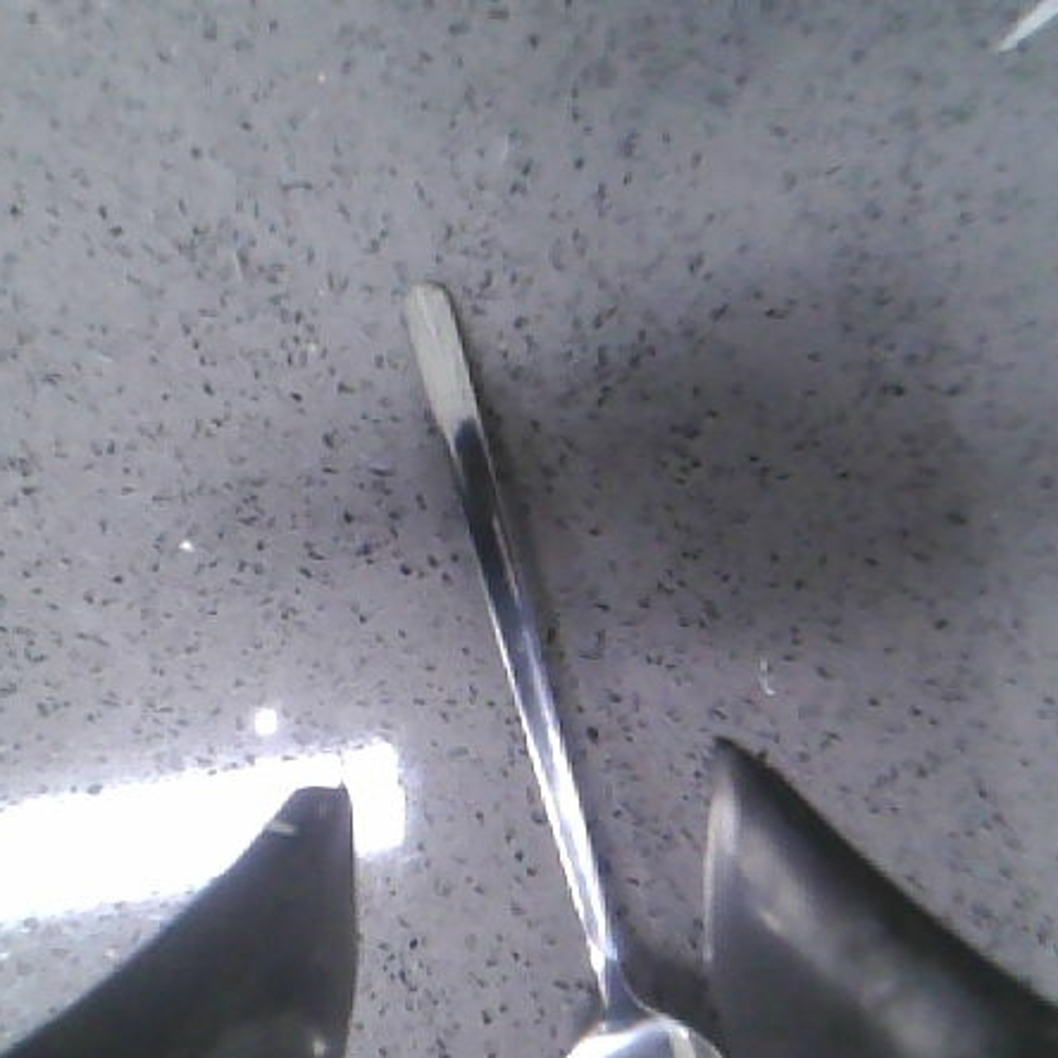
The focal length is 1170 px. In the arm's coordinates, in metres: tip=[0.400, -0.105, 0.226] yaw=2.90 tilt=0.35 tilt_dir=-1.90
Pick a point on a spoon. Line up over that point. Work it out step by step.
Spoon: pixel (532, 692)
Where the gripper would land: (520, 702)
Offset right in the image ≈ 0.003 m
Offset up in the image ≈ 0.002 m
Image right, in the arm's axes = (cos(yaw), sin(yaw)) = (cos(2.90), sin(2.90)) = (-0.971, 0.239)
Image up, in the arm's axes = (-sin(yaw), cos(yaw)) = (-0.239, -0.971)
Move = offset right × image right + offset up × image up = 0.003 × (-0.971, 0.239) + 0.002 × (-0.239, -0.971) = (-0.003, -0.001) m
Goal = tip + move = (0.400, -0.105) + (-0.003, -0.001) = (0.397, -0.106) m
Distance to move = √((-0.003)² + (-0.001)²) = 0.003 m
Already lined up (within 0.02 m)? 0.003 < 0.02, so yes
